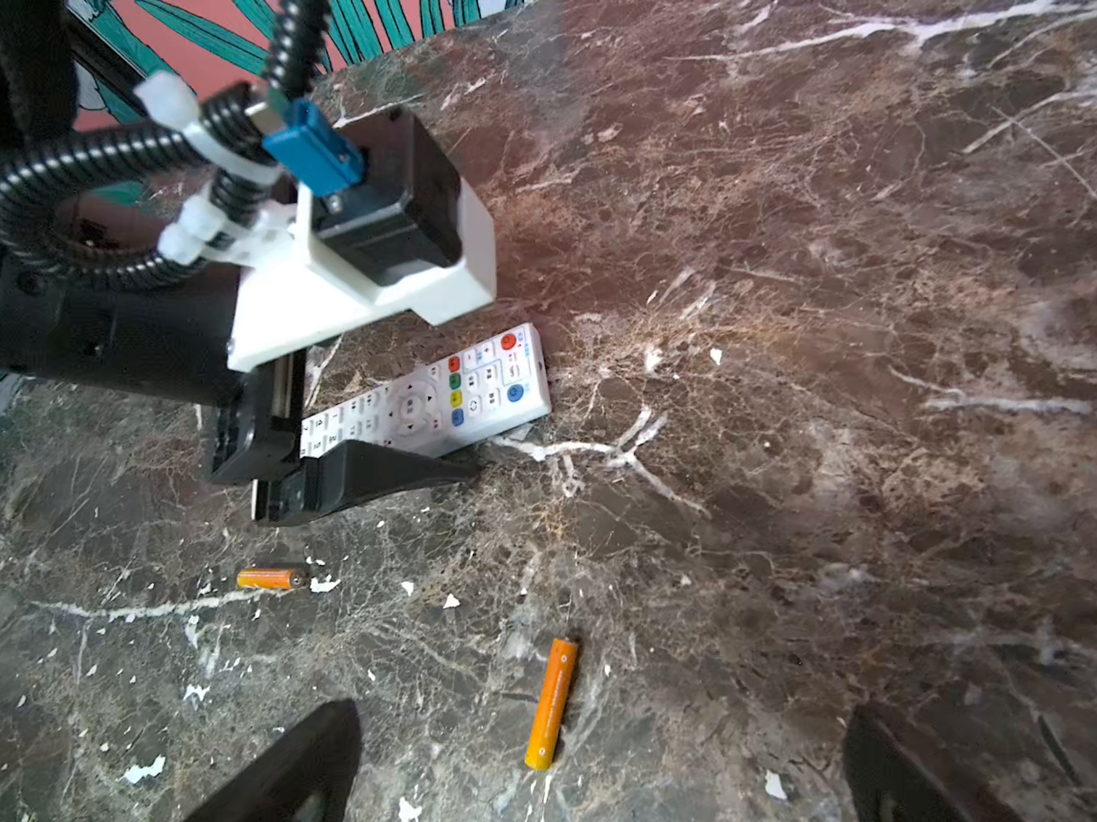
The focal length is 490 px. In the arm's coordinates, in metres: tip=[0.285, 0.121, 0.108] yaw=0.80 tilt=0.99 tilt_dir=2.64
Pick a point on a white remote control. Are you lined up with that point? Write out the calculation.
White remote control: pixel (476, 393)
Where the gripper would land, going straight down: (696, 722)
Gap right in the image ~ -0.093 m
Gap up in the image ~ 0.139 m
Image right, in the arm's axes = (cos(yaw), sin(yaw)) = (cos(0.80), sin(0.80)) = (0.697, 0.717)
Image up, in the arm's axes = (-sin(yaw), cos(yaw)) = (-0.717, 0.697)
Move = gap right * image right + gap up * image up = -0.093 * (0.697, 0.717) + 0.139 * (-0.717, 0.697) = (-0.164, 0.030) m
Target = tip + move = (0.285, 0.121) + (-0.164, 0.030) = (0.121, 0.151) m
Length of the move = sqrt((-0.164)**2 + 0.030**2) = 0.167 m
Lined up (within 0.02 m)? 0.167 >= 0.02, so no
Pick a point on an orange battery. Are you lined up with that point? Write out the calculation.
Orange battery: pixel (563, 650)
Where the gripper would land, going straight down: (696, 722)
Gap right in the image ~ -0.048 m
Gap up in the image ~ 0.024 m
Image right, in the arm's axes = (cos(yaw), sin(yaw)) = (cos(0.80), sin(0.80)) = (0.697, 0.717)
Image up, in the arm's axes = (-sin(yaw), cos(yaw)) = (-0.717, 0.697)
Move = gap right * image right + gap up * image up = -0.048 * (0.697, 0.717) + 0.024 * (-0.717, 0.697) = (-0.051, -0.018) m
Target = tip + move = (0.285, 0.121) + (-0.051, -0.018) = (0.234, 0.103) m
Length of the move = sqrt((-0.051)**2 + (-0.018)**2) = 0.054 m
Lined up (within 0.02 m)? 0.054 >= 0.02, so no
